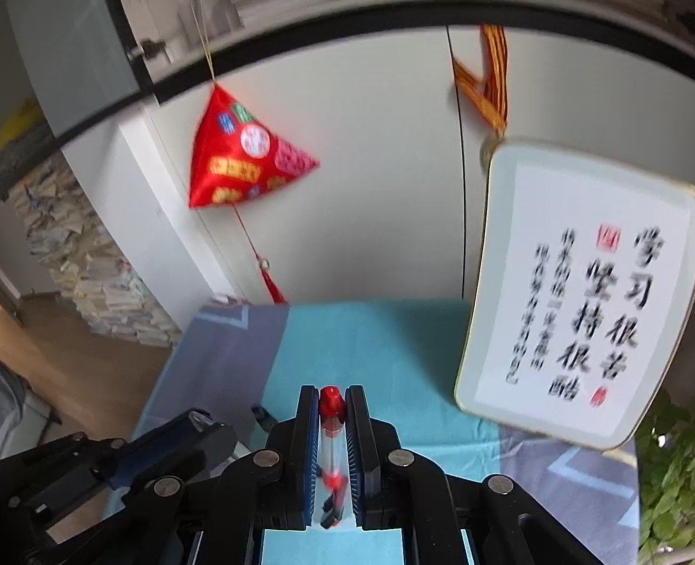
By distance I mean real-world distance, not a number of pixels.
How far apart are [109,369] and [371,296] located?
128.3cm

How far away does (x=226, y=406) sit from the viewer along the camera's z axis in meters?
0.34

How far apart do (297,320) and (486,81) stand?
0.42 meters

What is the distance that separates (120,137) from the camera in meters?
0.44

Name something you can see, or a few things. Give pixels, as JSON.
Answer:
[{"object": "clear barrel", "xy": [332, 426]}]

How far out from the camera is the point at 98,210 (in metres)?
0.58

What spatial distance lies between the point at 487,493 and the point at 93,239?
1.14 metres

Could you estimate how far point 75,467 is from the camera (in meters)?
0.08

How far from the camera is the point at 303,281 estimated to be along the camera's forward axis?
71.2cm

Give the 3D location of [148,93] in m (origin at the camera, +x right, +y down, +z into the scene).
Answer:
(-0.357, -0.362, 0.442)

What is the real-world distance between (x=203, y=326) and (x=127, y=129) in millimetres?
396

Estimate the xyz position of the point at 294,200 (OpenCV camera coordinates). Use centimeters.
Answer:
(-9.4, -14.8, 56.7)

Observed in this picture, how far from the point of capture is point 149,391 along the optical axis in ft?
3.39

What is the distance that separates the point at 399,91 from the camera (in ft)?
1.32

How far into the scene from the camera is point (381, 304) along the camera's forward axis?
0.41 m

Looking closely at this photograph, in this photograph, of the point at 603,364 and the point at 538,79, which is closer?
the point at 603,364

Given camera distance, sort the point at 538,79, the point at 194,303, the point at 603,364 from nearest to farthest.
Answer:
the point at 603,364 → the point at 538,79 → the point at 194,303

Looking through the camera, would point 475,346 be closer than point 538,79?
Yes
